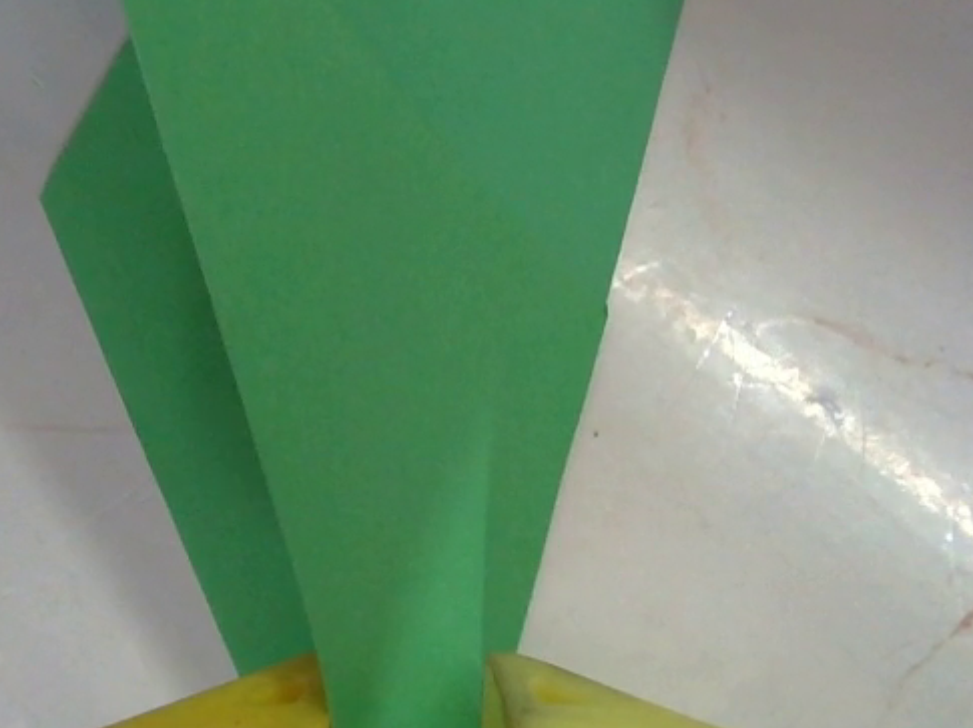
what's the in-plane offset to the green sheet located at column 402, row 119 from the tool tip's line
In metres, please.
0.003 meters to the left, 0.058 meters up.
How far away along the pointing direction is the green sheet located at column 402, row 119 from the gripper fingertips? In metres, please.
0.061 meters.
